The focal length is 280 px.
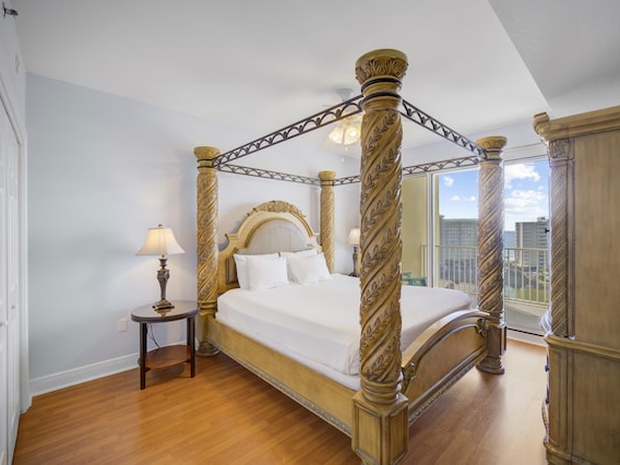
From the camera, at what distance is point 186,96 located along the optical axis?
9.73 feet

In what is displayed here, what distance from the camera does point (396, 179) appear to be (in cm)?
149

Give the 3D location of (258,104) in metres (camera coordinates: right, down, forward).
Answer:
(-0.57, -1.42, 3.14)

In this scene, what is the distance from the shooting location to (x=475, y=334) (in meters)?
2.54

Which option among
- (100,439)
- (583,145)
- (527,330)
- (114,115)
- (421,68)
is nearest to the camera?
(583,145)

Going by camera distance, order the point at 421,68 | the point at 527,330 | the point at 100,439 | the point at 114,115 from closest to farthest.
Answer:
the point at 100,439 → the point at 421,68 → the point at 114,115 → the point at 527,330

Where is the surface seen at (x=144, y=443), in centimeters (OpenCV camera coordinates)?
(-110, 141, 191)

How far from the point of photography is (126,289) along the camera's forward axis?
2952 mm

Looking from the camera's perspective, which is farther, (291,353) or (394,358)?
(291,353)

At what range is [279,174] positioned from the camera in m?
4.04

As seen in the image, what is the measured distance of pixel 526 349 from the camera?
3317mm

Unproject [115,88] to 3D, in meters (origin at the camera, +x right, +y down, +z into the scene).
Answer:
(-1.88, -1.39, 2.79)

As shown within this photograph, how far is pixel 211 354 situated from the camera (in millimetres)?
3177

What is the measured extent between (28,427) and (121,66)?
2860 mm

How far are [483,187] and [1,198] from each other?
3643 mm

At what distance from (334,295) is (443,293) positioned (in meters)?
1.13

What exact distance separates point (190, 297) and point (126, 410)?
1289 millimetres

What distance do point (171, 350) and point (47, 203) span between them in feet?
5.81

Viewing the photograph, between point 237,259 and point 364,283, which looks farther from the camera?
point 237,259

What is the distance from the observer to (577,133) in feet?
4.88

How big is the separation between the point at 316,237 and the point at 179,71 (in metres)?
2.74

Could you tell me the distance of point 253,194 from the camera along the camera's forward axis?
3944 mm

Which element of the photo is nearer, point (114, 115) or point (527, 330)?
point (114, 115)
